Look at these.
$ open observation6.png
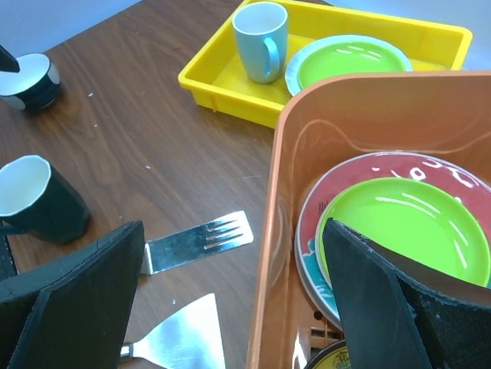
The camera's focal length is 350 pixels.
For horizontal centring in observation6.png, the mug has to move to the right.
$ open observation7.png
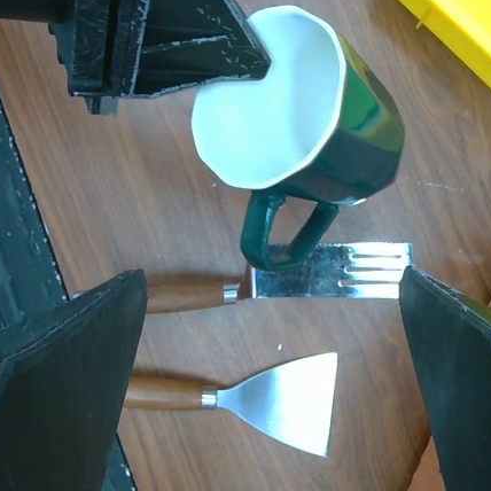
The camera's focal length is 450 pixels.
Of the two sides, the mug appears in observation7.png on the right.
